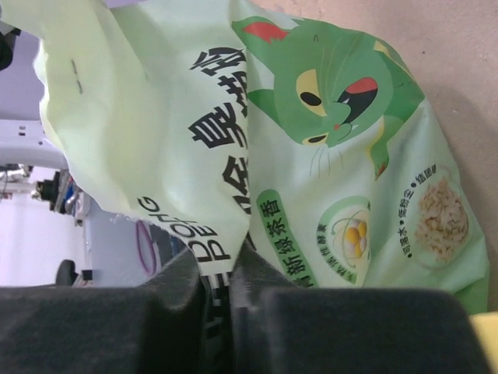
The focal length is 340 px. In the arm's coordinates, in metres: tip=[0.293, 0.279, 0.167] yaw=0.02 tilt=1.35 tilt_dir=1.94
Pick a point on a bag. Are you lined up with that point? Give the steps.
Bag: at (237, 116)
Spot straight below the gripper: (403, 246)
Gap right in the picture ≈ 0.030 m (measured in the arm's xy plane; from this camera angle, the point appears left of the landing spot)
Gap up in the picture ≈ 0.036 m
Picture right, in the arm's axes = (cos(yaw), sin(yaw)) = (cos(0.02), sin(0.02)) = (1.000, 0.020)
Picture up, in the arm's axes = (-sin(yaw), cos(yaw)) = (-0.020, 1.000)
Move = gap right × picture right + gap up × picture up = 0.030 × (1.000, 0.020) + 0.036 × (-0.020, 1.000) = (0.029, 0.037) m
Goal = tip + move = (0.293, 0.279) + (0.029, 0.037) = (0.322, 0.316) m
Length of the move = √(0.029² + 0.037²) = 0.047 m
Lined up (within 0.02 m)? 0.047 ≥ 0.02, so no
